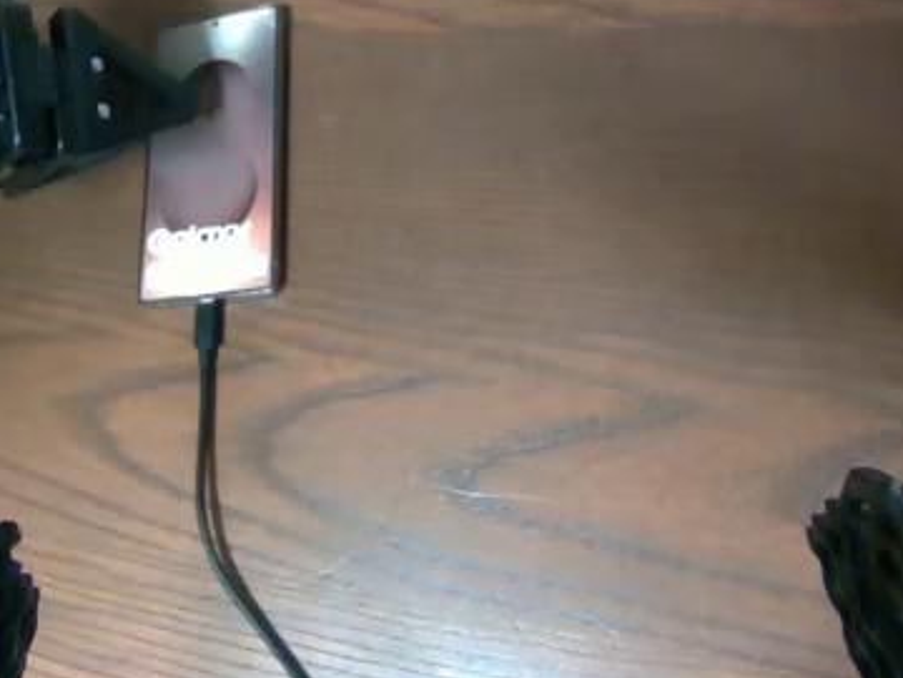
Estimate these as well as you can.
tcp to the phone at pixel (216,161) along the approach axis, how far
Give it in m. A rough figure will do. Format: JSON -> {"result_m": 0.34}
